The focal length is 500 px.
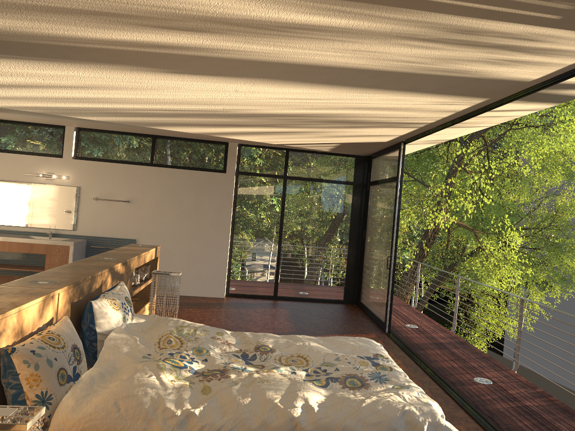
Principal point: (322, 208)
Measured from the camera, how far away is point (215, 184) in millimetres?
7860

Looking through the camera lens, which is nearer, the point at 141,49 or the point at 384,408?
the point at 141,49

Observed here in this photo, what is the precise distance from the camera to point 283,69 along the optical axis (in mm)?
2529

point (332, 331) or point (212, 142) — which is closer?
point (332, 331)

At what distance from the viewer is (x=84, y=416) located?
205 centimetres

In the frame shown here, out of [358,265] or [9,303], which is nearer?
[9,303]

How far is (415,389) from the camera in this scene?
2.70 meters

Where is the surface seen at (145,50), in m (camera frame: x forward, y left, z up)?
(2.07, 0.74, 0.66)

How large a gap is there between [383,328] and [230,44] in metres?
5.15

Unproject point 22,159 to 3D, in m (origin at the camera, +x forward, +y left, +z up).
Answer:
(7.47, 4.51, 0.73)

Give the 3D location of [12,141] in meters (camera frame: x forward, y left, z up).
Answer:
(7.53, 4.71, 1.01)

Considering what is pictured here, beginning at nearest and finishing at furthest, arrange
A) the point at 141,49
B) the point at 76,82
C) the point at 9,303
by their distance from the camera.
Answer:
the point at 141,49
the point at 9,303
the point at 76,82

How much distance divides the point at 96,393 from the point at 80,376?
23 cm

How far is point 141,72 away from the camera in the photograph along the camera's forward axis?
240cm

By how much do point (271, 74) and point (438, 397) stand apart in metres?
3.12

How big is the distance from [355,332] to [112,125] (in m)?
3.75

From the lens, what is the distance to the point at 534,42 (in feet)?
7.75

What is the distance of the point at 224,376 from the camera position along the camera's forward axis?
252 cm

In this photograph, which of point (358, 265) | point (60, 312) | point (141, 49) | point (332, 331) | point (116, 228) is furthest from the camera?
point (358, 265)

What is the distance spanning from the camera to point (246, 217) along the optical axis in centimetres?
804

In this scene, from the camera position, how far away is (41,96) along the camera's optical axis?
2.72 m

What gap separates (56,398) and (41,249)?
5.60 meters

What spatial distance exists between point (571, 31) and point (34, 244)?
23.5 feet
